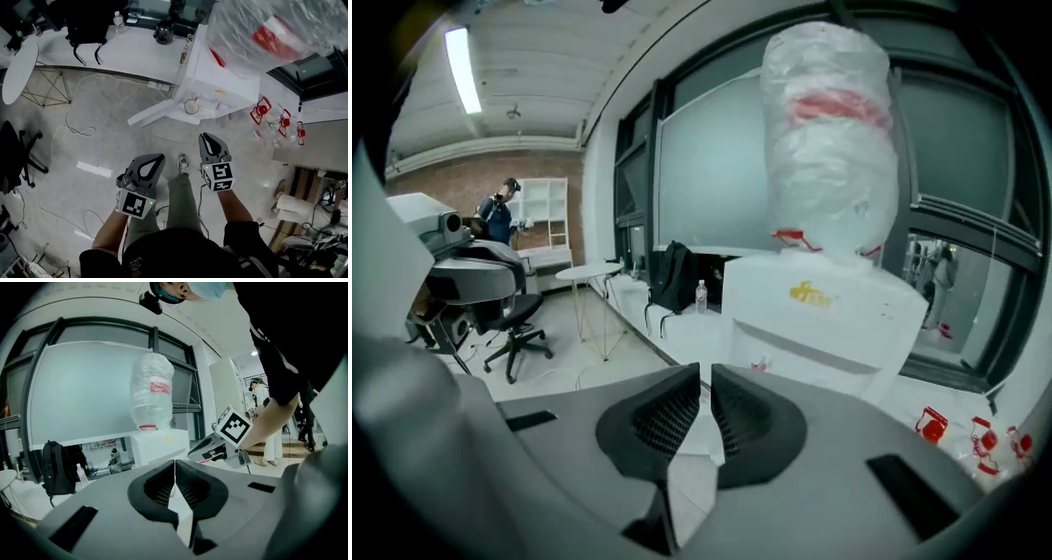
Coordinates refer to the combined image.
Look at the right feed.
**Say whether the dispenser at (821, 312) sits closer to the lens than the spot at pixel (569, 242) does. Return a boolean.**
true

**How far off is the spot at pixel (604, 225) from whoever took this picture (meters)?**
2.166 meters

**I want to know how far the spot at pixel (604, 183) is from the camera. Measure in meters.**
2.010 meters

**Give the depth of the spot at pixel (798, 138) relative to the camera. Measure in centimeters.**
20.2 centimeters

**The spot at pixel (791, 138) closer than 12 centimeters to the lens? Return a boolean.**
false

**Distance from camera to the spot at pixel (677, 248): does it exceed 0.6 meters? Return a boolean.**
true

